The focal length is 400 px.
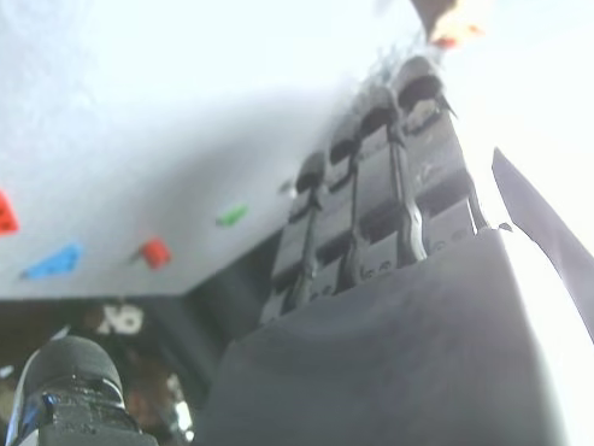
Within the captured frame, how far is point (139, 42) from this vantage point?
23.8 centimetres

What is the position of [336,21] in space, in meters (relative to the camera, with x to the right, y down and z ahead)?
(0.035, -0.176, 0.348)

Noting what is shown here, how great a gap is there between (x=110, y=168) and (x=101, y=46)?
0.13m

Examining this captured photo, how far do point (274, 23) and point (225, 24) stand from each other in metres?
0.05

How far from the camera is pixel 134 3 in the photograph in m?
0.21

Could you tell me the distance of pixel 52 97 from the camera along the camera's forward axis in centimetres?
23.3

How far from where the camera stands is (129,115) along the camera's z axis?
0.29 m

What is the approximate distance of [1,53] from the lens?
0.19 m

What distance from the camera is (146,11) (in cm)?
22.3

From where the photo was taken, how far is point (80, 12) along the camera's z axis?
0.20 m

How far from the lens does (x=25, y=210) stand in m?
0.31

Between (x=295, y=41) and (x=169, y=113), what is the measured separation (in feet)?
0.40

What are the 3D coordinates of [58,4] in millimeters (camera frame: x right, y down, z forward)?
(-110, -101, 189)

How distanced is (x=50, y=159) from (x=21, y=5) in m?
0.12

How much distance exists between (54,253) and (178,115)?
19.6cm

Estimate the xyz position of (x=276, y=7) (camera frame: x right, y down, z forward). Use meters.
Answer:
(-0.014, -0.153, 0.287)

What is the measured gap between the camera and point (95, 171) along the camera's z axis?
1.062 ft
